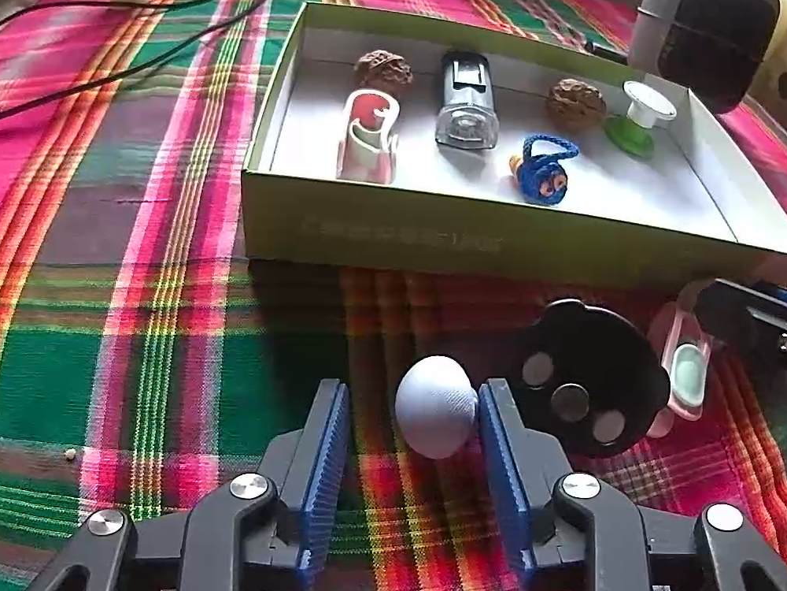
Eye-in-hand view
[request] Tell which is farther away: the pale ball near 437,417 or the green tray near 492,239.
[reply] The green tray sits farther back.
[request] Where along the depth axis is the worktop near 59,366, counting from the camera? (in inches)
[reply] Looks like 4.4 in.
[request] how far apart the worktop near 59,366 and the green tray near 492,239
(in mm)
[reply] It's about 138 mm.
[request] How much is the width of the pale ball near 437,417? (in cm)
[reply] I'd put it at 2.2 cm.
